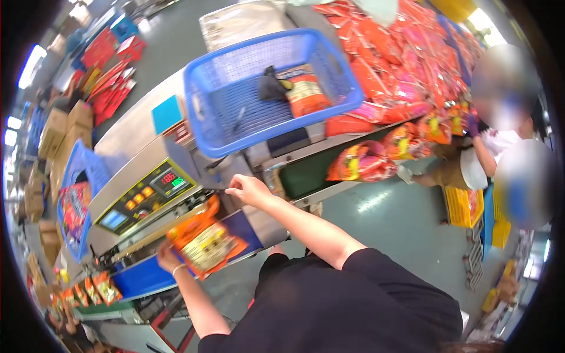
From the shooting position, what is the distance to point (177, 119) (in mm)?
614

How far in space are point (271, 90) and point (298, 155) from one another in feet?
0.929

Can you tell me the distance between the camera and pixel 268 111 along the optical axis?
2.325 ft

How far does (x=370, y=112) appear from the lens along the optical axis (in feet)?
2.069

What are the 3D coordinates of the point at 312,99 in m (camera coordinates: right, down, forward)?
(0.125, -0.311, 0.658)

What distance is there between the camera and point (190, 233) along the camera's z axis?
19.27 inches

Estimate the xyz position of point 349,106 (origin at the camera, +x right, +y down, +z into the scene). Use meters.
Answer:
(0.222, -0.233, 0.524)

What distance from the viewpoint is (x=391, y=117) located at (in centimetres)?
61.8

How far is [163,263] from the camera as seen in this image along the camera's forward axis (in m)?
0.445

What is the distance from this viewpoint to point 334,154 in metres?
0.697

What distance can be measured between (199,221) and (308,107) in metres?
0.556

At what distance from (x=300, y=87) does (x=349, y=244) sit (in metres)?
0.603

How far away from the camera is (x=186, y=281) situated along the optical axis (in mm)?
401

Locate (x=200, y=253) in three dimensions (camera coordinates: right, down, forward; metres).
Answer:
(-0.241, 0.223, 0.469)

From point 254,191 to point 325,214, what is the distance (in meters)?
1.049

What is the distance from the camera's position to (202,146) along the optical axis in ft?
1.672

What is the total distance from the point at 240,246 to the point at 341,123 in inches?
23.19
